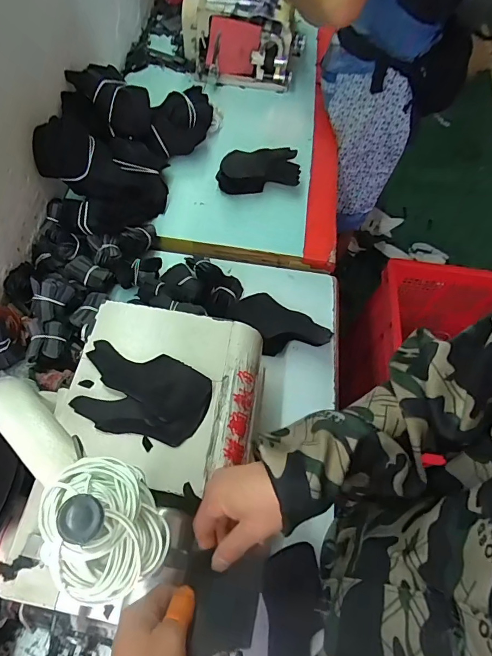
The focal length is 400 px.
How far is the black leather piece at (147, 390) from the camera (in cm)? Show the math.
Opposite edges: (73, 398), (198, 428)
Physical size ≈ 14.9 cm
Size in pixels = √((198 − 73)² + (428 − 398)²) = 129 px
Distance = focal length × physical size / size in pixels = 400 × 14.9 / 129 = 46.2 cm
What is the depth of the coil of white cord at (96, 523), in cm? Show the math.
Opposite edges: (104, 457), (104, 605)
Physical size ≈ 8.2 cm
Size in pixels = 605 − 457 = 148 px
Distance = focal length × physical size / size in pixels = 400 × 8.2 / 148 = 22.2 cm
